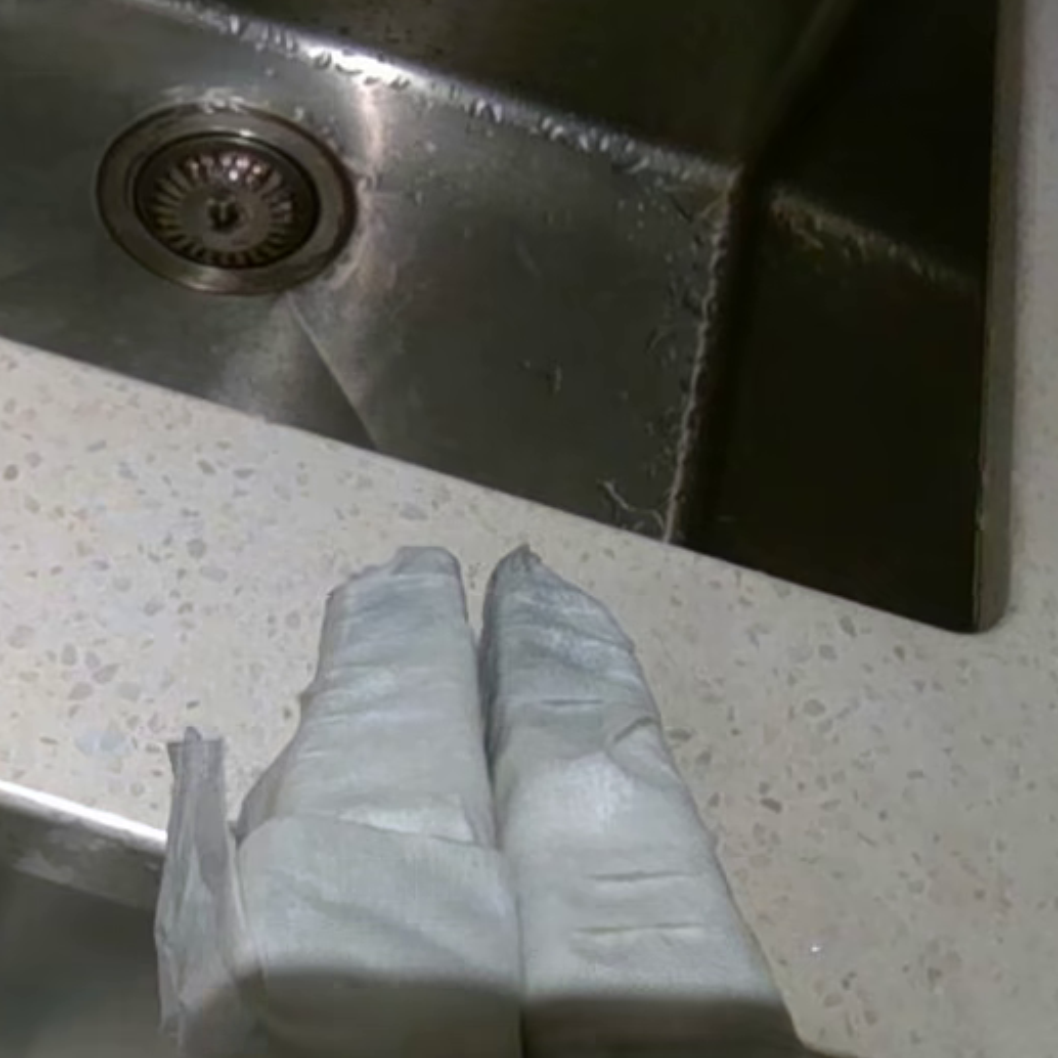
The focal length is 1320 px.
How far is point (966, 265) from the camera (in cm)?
36.2
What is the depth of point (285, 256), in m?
0.591
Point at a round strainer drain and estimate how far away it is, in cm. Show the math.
Pixel: (219, 183)
Opposite edges: (99, 199), (348, 199)
Span in the image = 348 - 99 = 249 px
True span ≈ 11.4 cm
Depth = focal length * true span / span in the image = 1320 * 11.4 / 249 = 60.4 cm
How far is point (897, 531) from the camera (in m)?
0.356
